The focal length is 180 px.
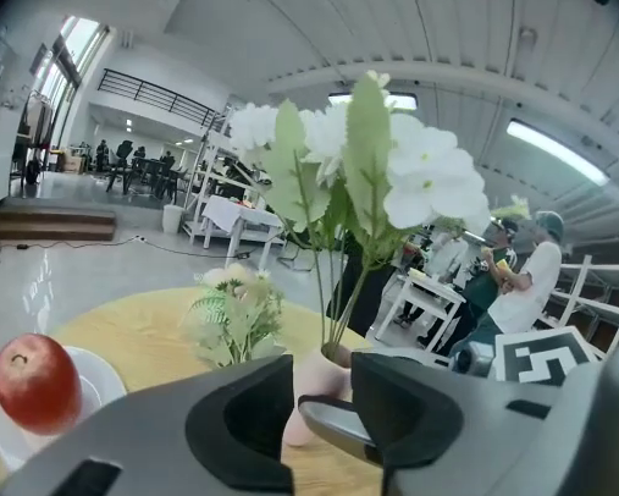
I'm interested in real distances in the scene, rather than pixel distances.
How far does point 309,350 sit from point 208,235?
2.51 m

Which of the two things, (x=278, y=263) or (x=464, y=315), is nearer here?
(x=464, y=315)

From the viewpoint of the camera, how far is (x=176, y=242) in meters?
2.21

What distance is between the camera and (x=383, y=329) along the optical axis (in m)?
1.64

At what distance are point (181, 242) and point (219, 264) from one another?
72.0 cm

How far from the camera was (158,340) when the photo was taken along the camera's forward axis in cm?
19.1

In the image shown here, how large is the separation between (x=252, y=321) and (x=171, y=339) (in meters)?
0.13

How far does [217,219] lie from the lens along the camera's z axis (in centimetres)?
199.5

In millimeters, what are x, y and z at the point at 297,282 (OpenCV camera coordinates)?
(-174, 483, 2532)

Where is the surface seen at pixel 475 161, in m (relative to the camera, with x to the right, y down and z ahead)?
(2.777, -1.558, 2.328)

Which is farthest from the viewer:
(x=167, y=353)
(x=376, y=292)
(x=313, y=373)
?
(x=376, y=292)

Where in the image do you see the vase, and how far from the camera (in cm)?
[313, 381], 11.8 cm

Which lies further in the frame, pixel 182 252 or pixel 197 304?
pixel 182 252

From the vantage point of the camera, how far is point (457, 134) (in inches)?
80.82

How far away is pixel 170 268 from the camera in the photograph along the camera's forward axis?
5.359 ft

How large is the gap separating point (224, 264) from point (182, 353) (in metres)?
2.17

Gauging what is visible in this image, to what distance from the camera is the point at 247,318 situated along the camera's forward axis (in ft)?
0.64

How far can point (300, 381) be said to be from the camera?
0.409 feet
